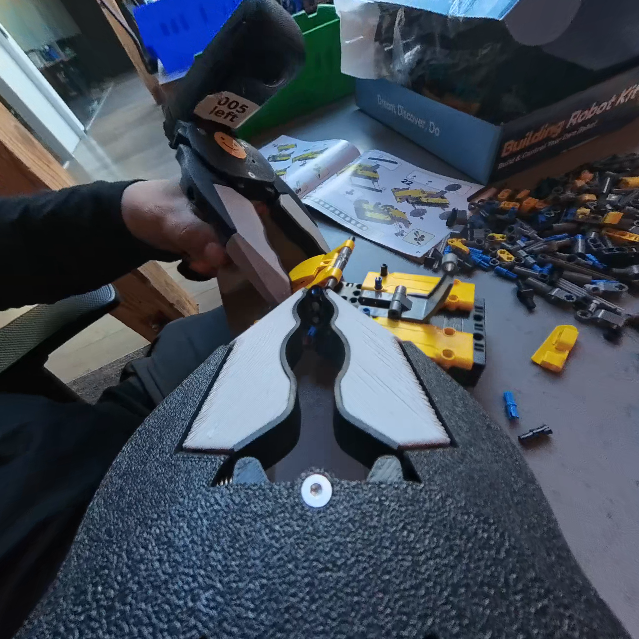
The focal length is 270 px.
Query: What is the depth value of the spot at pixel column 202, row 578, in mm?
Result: 41 millimetres
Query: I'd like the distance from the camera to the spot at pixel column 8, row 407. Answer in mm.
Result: 202 millimetres
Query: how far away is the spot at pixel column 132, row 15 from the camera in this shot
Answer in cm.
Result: 341.7 centimetres
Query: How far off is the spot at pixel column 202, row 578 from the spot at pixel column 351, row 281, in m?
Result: 0.221 metres
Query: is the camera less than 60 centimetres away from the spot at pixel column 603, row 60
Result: Yes
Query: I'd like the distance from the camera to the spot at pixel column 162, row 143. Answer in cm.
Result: 288.7 centimetres
